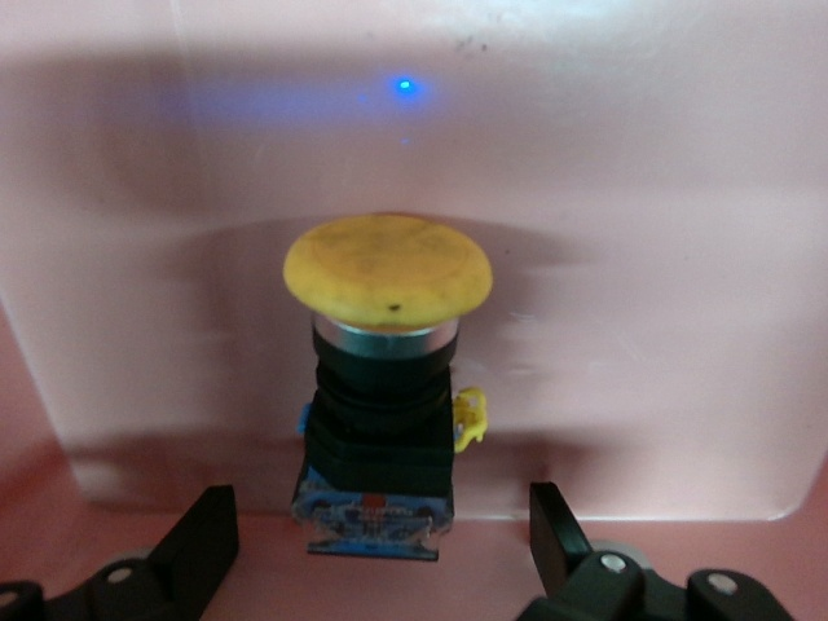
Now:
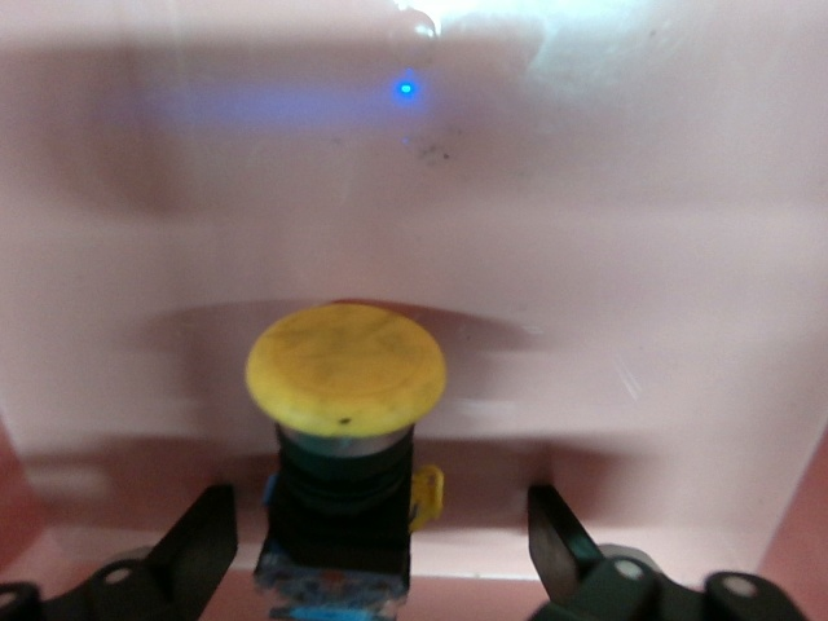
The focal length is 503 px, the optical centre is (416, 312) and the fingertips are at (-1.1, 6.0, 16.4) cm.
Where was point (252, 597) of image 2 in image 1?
[285, 546]
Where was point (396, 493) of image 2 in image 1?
[440, 407]
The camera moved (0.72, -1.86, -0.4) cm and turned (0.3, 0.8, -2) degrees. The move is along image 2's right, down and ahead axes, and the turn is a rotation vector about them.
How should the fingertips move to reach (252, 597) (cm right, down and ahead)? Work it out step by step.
Match in image 1: (285, 546)
Lens distortion: small
Corrected for the turn = (285, 546) rotated by (-0.3, -0.8, 2) degrees = (269, 545)
Shift in y = 545 - 597 = -52 px
Pixels from centre = 545 - 312 = 233 px
Depth = (focal length * move down - pixels from centre * move ahead) / shift = (503 * (-1.86) - 233 * (-0.4)) / (-52) = (-935.58 - (-93.2)) / (-52) = -842.38 / (-52) = 16.2 cm
Right of the camera: about -5.4 cm
Down from the camera: about 9.3 cm
From the fingertips = (right, down, depth) - fingertips = (-5.4, 9.3, 16.2) - (-1.1, 6.0, 16.4) = (-4.3, 3.3, -0.2) cm
If I closed now, would that point be between the fingertips? no
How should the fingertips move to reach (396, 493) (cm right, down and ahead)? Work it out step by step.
Match in image 1: (440, 407)
Lens distortion: small
Corrected for the turn = (440, 407) rotated by (-0.3, -0.8, 2) degrees = (430, 410)
Shift in y = 410 - 493 = -83 px
Pixels from centre = 410 - 312 = 98 px
Depth = (focal length * move down - pixels from centre * move ahead) / shift = (503 * (-1.86) - 98 * (-0.4)) / (-83) = (-935.58 - (-39.2)) / (-83) = -896.38 / (-83) = 10.8 cm
Right of the camera = (x - centre x) * depth / focal length = (396 - 416) * 10.8 / 503 = -0.4 cm
Down from the camera = (y - centre y) * depth / focal length = (493 - 312) * 10.8 / 503 = 3.9 cm
From the fingertips = (right, down, depth) - fingertips = (-0.4, 3.9, 10.8) - (-1.1, 6.0, 16.4) = (0.7, -2.1, -5.6) cm
If I closed now, would that point be between the fingertips? no
